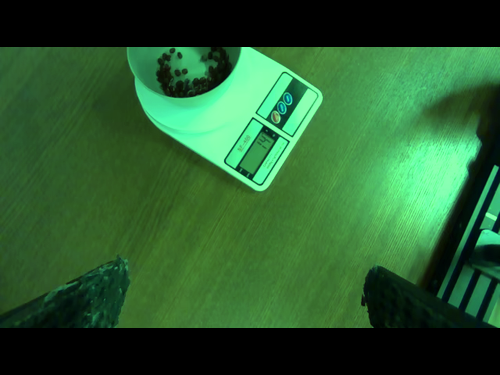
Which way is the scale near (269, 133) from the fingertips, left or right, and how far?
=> Right by 25 millimetres.
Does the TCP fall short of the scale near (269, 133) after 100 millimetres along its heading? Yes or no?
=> Yes.
